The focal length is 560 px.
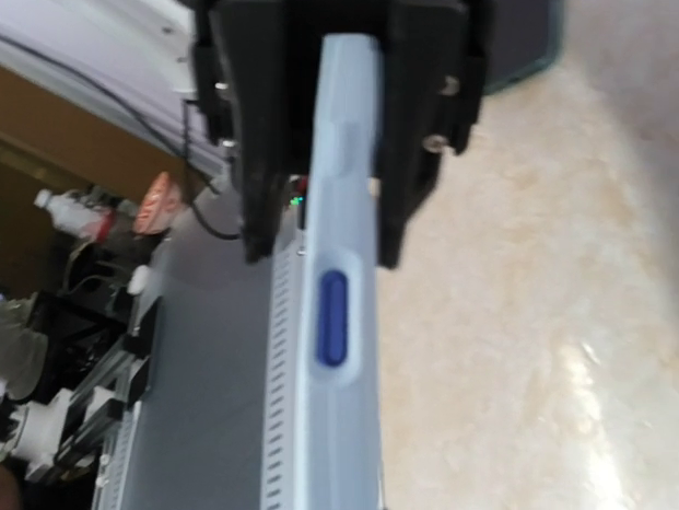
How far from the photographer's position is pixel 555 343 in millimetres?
263

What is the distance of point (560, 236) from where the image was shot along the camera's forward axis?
288 millimetres

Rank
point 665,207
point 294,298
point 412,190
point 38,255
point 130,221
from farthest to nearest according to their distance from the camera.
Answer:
point 38,255, point 130,221, point 294,298, point 665,207, point 412,190

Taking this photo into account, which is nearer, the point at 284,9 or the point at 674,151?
the point at 284,9

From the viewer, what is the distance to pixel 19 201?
399.5cm

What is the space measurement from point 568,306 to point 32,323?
320.1 cm

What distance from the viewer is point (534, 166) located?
325 mm

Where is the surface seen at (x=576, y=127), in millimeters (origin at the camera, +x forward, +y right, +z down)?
(309, 139, -75)

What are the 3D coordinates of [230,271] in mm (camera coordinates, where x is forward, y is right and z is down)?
(643, -127, 20)

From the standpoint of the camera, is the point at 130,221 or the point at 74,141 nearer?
the point at 130,221

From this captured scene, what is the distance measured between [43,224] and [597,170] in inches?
179.03

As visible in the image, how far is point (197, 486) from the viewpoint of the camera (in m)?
0.492

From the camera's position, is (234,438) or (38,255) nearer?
(234,438)

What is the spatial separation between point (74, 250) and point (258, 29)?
353.5cm

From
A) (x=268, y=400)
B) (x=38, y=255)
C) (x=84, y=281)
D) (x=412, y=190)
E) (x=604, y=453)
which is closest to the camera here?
(x=412, y=190)

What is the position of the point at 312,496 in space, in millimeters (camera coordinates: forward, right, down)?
(71, -4, 32)

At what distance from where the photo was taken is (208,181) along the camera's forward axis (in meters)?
0.858

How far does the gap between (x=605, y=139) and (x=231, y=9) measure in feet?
0.749

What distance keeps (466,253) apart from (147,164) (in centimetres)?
150.8

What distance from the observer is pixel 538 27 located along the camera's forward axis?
1.187 feet

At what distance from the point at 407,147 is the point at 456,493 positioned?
209mm

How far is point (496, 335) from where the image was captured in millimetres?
296

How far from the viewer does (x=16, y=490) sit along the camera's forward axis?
882 millimetres
